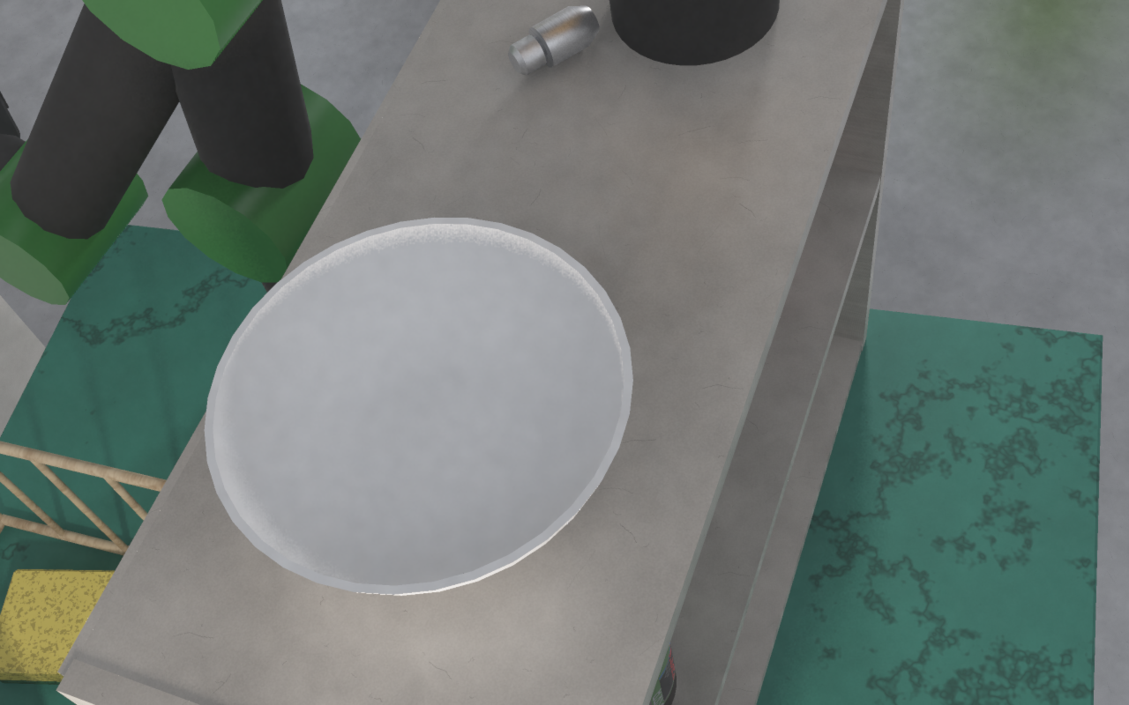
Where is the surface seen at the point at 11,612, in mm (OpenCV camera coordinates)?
(-362, 171, 854)

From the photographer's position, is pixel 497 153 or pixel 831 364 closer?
pixel 497 153

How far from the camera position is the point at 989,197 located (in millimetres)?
1911

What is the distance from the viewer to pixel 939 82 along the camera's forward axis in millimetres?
2041

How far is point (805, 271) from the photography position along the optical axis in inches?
28.24

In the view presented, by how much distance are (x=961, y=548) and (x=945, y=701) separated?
0.325 ft

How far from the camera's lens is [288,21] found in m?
2.317

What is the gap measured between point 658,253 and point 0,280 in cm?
182.3

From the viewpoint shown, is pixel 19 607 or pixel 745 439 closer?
pixel 745 439

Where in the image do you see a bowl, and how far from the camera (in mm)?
(419, 406), 489 mm

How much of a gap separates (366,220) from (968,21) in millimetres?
1785

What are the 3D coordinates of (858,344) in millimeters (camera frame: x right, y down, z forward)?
(201, -6, 893)

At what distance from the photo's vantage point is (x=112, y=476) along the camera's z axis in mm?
753

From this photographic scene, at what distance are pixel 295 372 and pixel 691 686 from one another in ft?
0.806

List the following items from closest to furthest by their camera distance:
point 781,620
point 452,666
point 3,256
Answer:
point 452,666, point 781,620, point 3,256

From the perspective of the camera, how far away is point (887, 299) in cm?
184.0

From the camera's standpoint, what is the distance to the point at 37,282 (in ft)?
2.932

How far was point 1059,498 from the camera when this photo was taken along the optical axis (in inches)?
32.55
